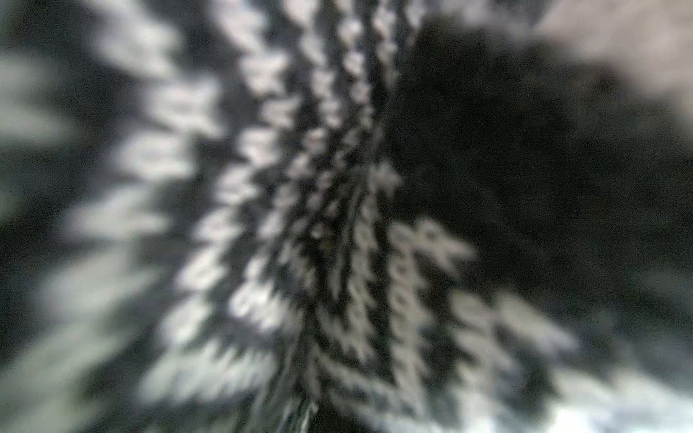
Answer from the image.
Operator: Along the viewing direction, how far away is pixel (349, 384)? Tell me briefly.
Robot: Looks like 69mm.
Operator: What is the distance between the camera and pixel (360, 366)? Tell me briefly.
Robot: Estimated at 68mm.
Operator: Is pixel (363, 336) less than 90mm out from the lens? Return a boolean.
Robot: True
